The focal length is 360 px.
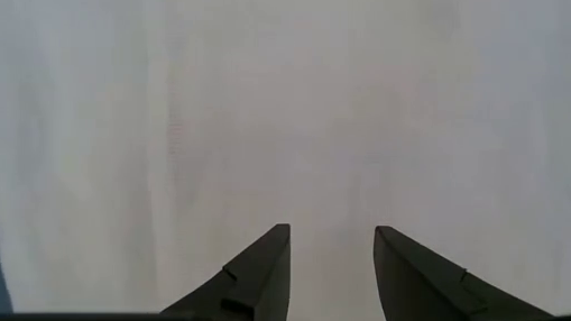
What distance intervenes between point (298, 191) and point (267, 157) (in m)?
0.018

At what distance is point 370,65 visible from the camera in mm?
142

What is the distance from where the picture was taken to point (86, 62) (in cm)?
14.7

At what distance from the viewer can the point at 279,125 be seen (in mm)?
144

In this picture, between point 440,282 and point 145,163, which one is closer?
point 440,282

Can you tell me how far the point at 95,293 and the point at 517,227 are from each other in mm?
176

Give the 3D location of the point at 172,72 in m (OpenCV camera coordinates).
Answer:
(-0.045, -0.034, 0.146)

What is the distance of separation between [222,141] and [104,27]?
0.211ft

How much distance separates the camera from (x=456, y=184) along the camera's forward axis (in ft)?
0.466

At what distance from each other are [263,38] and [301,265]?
0.299 feet

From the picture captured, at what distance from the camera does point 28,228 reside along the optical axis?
151 mm

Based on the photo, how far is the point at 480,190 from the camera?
0.142 metres

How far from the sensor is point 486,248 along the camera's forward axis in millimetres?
143

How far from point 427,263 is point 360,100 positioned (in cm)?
8.0

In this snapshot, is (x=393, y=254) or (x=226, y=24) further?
(x=226, y=24)

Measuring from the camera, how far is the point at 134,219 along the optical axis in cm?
14.9

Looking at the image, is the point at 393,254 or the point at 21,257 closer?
the point at 393,254

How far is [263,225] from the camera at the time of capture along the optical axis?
0.147 meters

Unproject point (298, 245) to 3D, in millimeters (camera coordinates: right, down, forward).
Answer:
(5, 35, 146)

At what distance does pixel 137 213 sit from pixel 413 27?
132 mm

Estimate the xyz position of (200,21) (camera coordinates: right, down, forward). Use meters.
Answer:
(-0.033, -0.054, 0.144)
